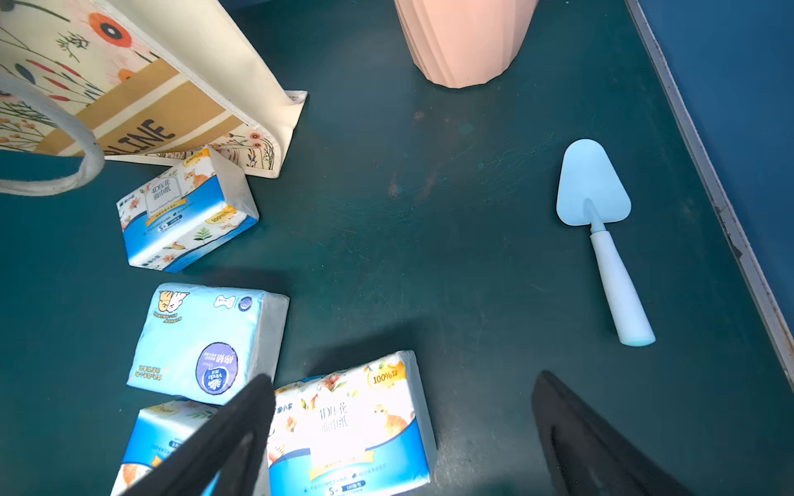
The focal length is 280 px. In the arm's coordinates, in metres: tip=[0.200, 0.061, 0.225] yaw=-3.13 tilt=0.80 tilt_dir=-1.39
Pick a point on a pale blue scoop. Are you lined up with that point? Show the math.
Pale blue scoop: pixel (601, 240)
Spot straight below the gripper: (433, 354)
Offset right in the picture ≈ 0.179 m
Offset up in the picture ≈ 0.106 m
Picture right, in the arm's axes = (cos(yaw), sin(yaw)) = (cos(-3.13), sin(-3.13)) = (-1.000, -0.012)
Picture up, in the arm's axes = (-sin(yaw), cos(yaw)) = (0.012, -1.000)
Move = offset right × picture right + offset up × picture up = 0.179 × (-1.000, -0.012) + 0.106 × (0.012, -1.000) = (-0.178, -0.108) m
Target = tip + move = (0.200, 0.061) + (-0.178, -0.108) = (0.022, -0.047) m
Length of the move = √((-0.178)² + (-0.108)²) = 0.208 m
Lined up (within 0.02 m)? 0.208 ≥ 0.02, so no
